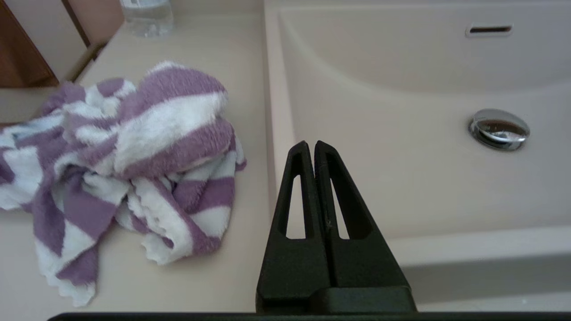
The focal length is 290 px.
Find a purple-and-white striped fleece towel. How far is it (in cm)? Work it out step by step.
Pixel: (127, 156)
Opposite edges: (31, 212), (232, 128)
Apparent size = sqrt((232 - 31)^2 + (212 - 128)^2) = 218 px
Real size: about 14.8 cm
Distance from the camera = focal length * real size / apparent size = 290 * 14.8 / 218 = 19.7 cm
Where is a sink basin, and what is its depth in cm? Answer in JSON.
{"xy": [385, 76], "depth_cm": 43.0}
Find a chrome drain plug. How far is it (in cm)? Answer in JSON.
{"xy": [498, 128], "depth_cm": 38.5}
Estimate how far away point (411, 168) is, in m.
0.34
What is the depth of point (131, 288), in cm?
18.4
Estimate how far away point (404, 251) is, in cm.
14.2
